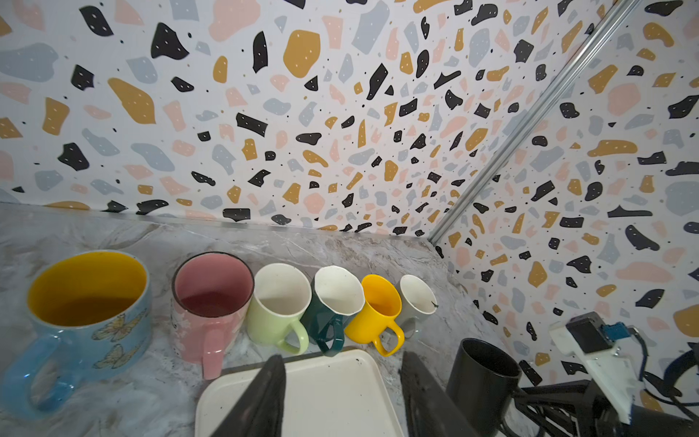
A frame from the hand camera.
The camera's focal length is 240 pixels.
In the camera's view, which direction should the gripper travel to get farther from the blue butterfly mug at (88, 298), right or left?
Right.
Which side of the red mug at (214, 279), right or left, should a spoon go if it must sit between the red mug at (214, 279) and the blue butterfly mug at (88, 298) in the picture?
Left.
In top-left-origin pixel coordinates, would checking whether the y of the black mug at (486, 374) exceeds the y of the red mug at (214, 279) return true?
Yes.
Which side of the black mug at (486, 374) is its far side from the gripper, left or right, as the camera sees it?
Right.
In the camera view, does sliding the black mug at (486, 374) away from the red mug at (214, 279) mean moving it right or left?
Right.
